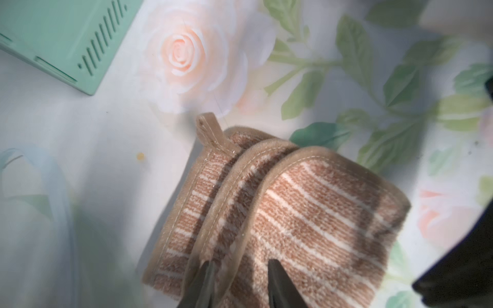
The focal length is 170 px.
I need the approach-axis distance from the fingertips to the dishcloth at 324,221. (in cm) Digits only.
2.3
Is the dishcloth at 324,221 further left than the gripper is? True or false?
false
